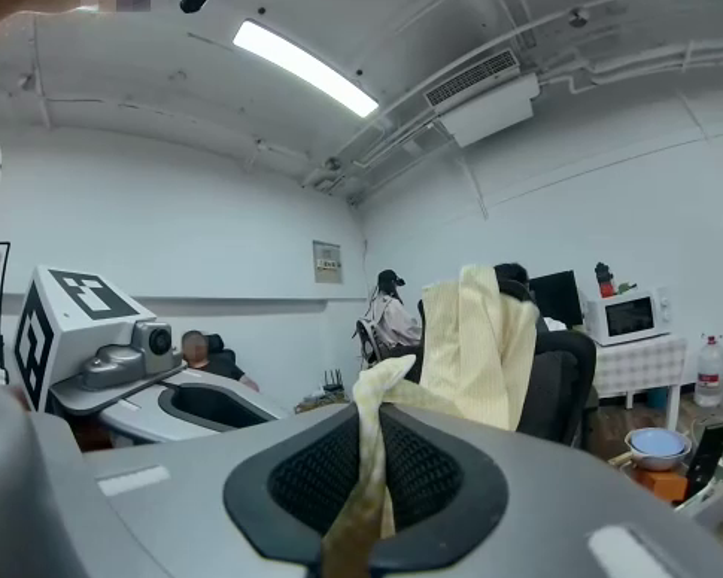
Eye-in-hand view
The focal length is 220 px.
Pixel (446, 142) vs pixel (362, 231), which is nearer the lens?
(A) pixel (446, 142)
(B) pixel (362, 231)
(A)
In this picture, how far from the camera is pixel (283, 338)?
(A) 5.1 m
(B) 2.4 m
(B)
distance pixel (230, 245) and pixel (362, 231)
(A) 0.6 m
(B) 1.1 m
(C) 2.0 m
(C)
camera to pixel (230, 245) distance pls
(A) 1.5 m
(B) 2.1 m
(B)
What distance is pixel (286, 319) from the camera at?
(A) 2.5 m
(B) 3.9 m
(A)
